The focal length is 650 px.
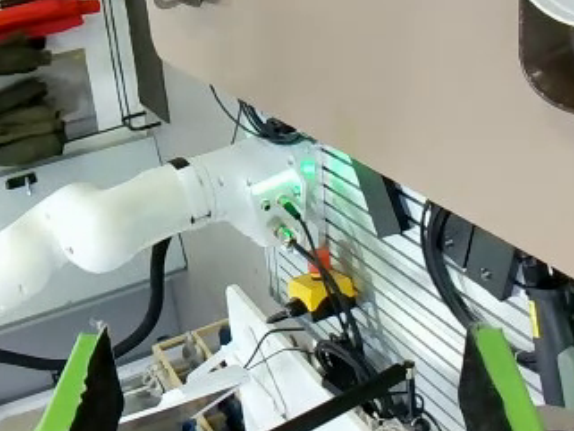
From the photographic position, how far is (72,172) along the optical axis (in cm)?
409.6

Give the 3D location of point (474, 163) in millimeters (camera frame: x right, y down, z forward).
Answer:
(141, -38, 472)

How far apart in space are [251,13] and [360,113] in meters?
0.218

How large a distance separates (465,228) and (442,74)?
0.927 feet

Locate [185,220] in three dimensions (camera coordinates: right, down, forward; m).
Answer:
(-0.153, 0.009, 0.968)

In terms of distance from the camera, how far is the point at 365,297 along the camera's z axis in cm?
98.2

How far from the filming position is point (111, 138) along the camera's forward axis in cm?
415.7

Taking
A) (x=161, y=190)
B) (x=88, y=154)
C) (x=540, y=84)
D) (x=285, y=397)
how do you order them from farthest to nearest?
(x=88, y=154), (x=285, y=397), (x=161, y=190), (x=540, y=84)

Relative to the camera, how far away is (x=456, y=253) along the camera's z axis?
73.9 centimetres

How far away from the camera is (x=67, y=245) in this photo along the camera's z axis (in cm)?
88.2

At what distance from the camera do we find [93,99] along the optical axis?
13.134 ft

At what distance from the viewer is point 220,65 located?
0.842 metres

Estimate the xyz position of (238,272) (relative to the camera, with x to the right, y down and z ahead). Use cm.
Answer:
(-26.7, 31.9, 359.0)

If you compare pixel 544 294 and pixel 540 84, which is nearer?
pixel 540 84

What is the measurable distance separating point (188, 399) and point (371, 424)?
0.306 meters

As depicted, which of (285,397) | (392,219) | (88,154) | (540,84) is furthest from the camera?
(88,154)

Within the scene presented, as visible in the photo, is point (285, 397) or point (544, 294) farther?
point (285, 397)

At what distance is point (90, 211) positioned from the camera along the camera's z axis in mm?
881

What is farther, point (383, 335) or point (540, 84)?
point (383, 335)

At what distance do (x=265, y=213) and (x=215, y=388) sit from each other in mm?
323

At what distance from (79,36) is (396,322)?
341.5cm

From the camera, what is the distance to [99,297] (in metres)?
4.339

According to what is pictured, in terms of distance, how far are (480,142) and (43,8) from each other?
3.560m
